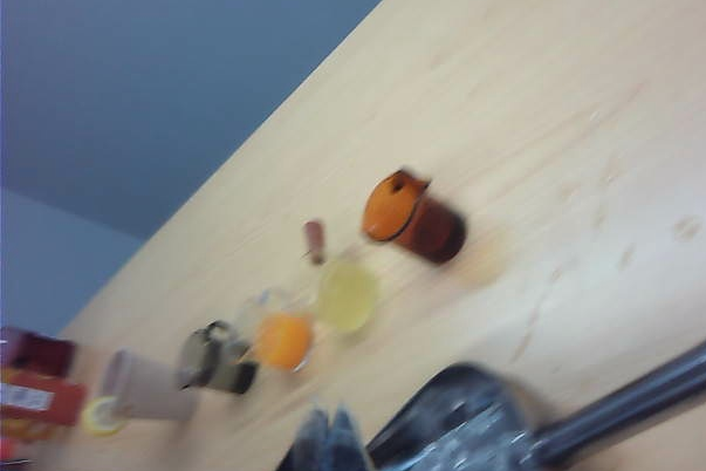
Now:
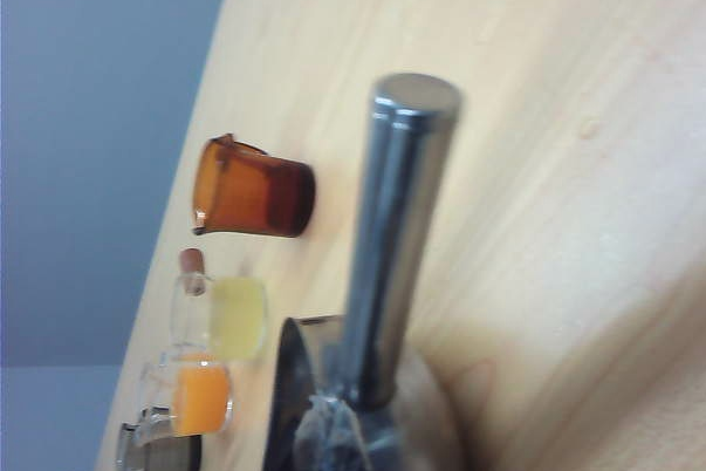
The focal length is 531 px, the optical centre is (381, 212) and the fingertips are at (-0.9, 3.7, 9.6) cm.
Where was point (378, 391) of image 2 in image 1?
[564, 462]
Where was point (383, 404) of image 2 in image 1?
[560, 469]
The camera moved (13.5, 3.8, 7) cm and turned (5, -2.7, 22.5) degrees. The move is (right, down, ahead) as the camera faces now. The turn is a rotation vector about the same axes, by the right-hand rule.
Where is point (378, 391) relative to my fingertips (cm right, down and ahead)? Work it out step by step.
Match in image 1: (564, 462)
Lens distortion: small
Without the rotation = (564, 462) rotated by (-5, 2.7, -22.5) degrees = (697, 425)
Disparity in x = 697 - 378 = 319 px
Pixels from centre = 697 - 381 = 316 px
Depth = (focal length · move right - pixels from centre · move ahead) / disparity = (531 · 13.5 - 316 · 7) / 319 = (7168.5 - 2212) / 319 = 4956.5 / 319 = 15.5 cm
Right of the camera = (x - centre x) · depth / focal length = (378 - 381) · 15.5 / 531 = -0.1 cm
Down from the camera = (y - centre y) · depth / focal length = (391 - 212) · 15.5 / 531 = 5.2 cm
From the fingertips = (right, down, depth) - fingertips = (-0.1, 5.2, 15.5) - (-0.9, 3.7, 9.6) = (0.8, 1.5, 5.9) cm
Is that point where the fingertips would close? no
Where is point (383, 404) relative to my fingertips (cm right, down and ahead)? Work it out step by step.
Match in image 1: (560, 469)
Lens distortion: small
Without the rotation = (560, 469) rotated by (-5, 2.7, -22.5) degrees = (696, 433)
Disparity in x = 696 - 383 = 313 px
Pixels from centre = 696 - 381 = 315 px
Depth = (focal length · move right - pixels from centre · move ahead) / disparity = (531 · 13.5 - 315 · 7) / 313 = (7168.5 - 2205) / 313 = 4963.5 / 313 = 15.9 cm
Right of the camera = (x - centre x) · depth / focal length = (383 - 381) · 15.9 / 531 = 0.1 cm
Down from the camera = (y - centre y) · depth / focal length = (404 - 212) · 15.9 / 531 = 5.7 cm
From the fingertips = (right, down, depth) - fingertips = (0.1, 5.7, 15.9) - (-0.9, 3.7, 9.6) = (1.0, 2.0, 6.3) cm
Is that point where the fingertips would close? no
